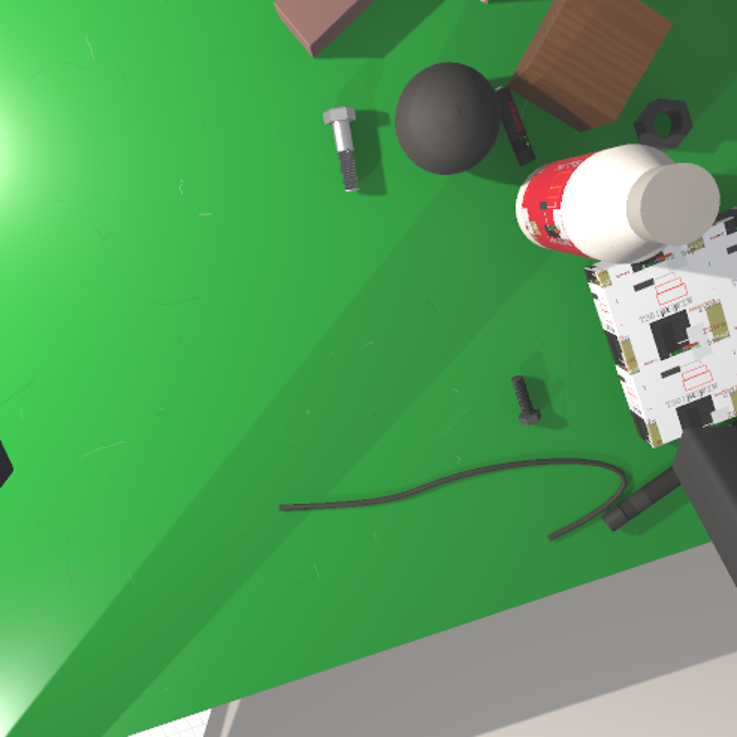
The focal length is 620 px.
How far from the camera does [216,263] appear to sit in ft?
1.24

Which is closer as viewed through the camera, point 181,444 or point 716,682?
point 181,444

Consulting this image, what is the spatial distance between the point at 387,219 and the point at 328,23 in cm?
10.8

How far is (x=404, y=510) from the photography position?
0.42m

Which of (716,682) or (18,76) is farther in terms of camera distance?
(716,682)

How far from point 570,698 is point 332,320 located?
524mm

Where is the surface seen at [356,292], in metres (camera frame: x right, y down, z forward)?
(-0.007, -0.047, 0.381)

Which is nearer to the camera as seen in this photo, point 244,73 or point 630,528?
point 244,73

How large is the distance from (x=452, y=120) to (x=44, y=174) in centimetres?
23.7

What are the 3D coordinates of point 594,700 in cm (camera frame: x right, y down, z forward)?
(23.5, 34.5, 64.7)

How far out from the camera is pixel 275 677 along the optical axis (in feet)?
1.48

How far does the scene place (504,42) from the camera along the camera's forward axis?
346mm

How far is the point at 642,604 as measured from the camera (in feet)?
2.44

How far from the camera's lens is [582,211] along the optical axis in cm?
26.4

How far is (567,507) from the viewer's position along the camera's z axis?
1.375 feet

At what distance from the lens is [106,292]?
38.0 centimetres

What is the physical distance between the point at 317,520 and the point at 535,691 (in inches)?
16.74
